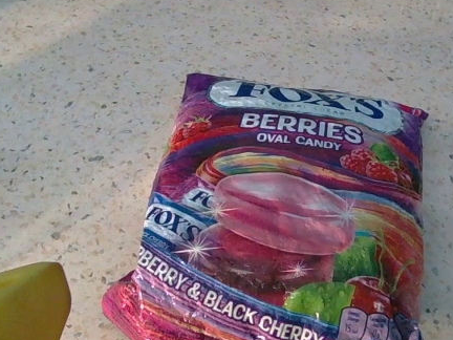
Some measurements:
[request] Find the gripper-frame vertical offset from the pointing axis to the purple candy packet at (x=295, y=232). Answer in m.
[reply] 0.021 metres down
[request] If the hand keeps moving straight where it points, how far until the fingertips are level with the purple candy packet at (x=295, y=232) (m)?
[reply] 0.043 metres
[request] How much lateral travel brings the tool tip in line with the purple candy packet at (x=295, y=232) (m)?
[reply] 0.009 metres right
